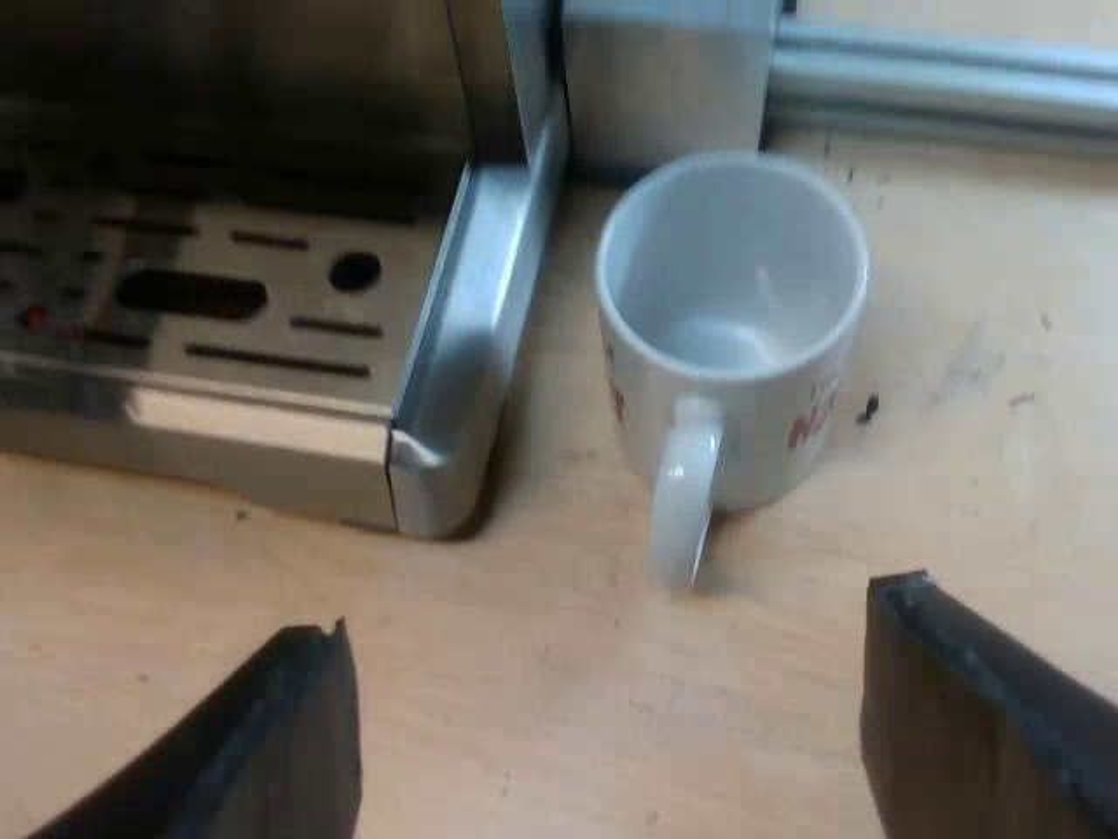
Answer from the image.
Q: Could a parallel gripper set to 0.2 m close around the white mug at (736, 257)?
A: Yep.
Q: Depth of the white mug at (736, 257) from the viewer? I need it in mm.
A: ~372 mm.
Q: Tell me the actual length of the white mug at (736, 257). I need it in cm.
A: ~12.2 cm.
